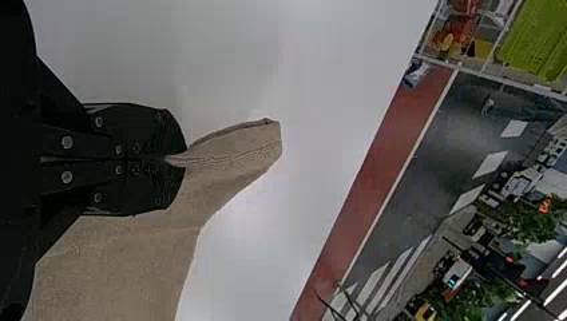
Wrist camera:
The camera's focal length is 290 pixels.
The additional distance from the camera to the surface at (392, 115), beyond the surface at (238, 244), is 203.9cm.
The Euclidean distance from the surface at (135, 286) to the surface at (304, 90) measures 30.6cm.
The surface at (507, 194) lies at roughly 730.3cm from the camera.
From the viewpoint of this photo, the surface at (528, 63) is 108.2cm away.
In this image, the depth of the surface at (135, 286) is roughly 33.0cm.
